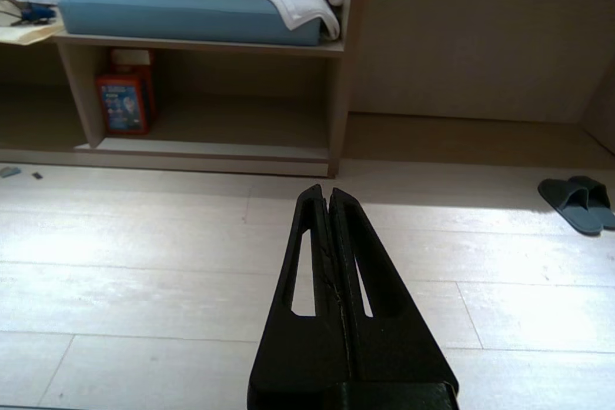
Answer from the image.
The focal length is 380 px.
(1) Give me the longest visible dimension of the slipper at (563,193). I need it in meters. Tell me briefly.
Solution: close to 0.23 meters
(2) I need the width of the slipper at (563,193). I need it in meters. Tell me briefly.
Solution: About 0.11 meters.
